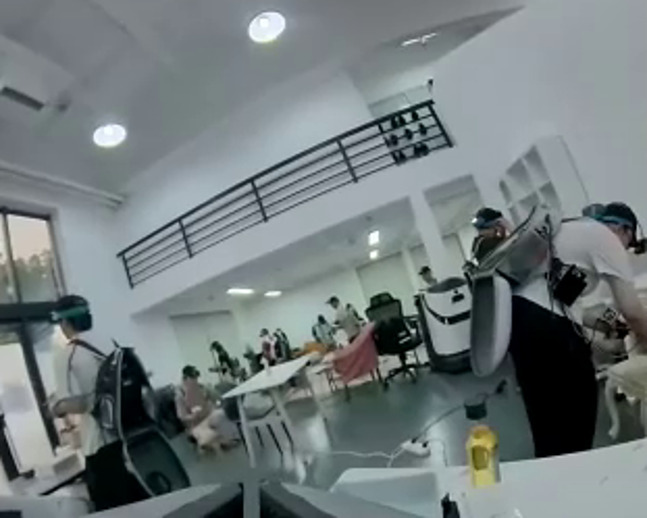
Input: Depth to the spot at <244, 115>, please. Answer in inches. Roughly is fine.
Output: About 195 inches
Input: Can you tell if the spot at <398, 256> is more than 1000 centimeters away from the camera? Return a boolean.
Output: False
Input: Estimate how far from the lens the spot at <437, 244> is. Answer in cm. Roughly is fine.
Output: About 427 centimeters
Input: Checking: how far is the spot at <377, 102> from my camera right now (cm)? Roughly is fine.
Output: About 493 centimeters
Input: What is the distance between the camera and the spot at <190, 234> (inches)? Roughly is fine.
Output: About 192 inches
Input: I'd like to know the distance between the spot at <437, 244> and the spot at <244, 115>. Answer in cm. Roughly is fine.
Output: About 350 centimeters
